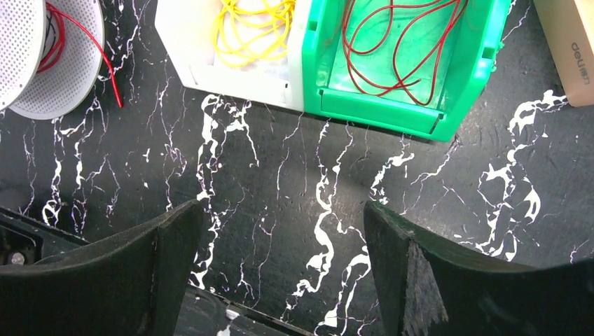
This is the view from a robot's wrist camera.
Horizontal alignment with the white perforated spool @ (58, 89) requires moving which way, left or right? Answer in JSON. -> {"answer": "left"}
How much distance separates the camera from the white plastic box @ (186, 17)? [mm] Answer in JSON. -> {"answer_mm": 254}
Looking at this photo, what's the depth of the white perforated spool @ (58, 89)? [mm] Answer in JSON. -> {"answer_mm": 360}
